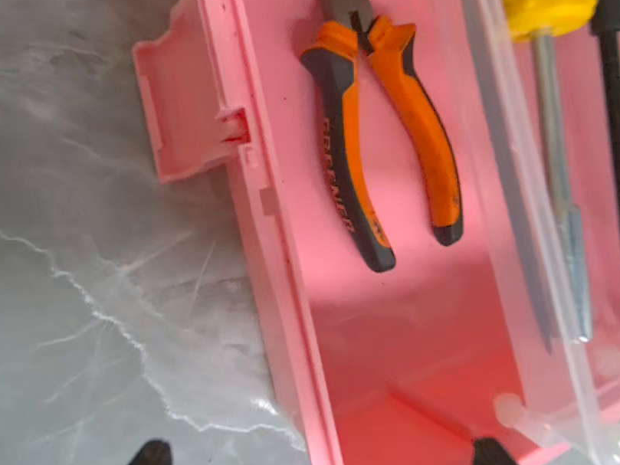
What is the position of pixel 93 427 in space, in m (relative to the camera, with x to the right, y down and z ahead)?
(-0.072, 0.060, 0.181)

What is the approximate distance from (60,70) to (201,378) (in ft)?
0.380

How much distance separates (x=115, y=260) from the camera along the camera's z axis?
0.610ft

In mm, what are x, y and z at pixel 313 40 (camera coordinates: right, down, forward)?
(1, -75, 209)

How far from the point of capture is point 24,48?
175 mm

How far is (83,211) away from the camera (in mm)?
182

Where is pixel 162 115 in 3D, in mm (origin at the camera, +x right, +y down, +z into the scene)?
(-53, -40, 183)

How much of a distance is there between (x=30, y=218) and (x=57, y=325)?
0.035m

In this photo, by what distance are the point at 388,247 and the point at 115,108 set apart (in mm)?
117

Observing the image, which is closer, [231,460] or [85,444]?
[85,444]

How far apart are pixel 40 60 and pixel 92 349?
0.095 meters

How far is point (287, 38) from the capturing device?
0.685 ft

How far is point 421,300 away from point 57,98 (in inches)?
6.38

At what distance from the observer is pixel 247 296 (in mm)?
206

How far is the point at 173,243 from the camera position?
195 mm

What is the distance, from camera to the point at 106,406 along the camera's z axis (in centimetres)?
18.3

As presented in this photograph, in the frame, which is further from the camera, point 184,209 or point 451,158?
point 451,158

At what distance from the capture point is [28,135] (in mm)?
175

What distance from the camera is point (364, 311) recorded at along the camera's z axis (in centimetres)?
21.8

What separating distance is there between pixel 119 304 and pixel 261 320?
0.052m

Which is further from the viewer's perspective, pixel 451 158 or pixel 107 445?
pixel 451 158
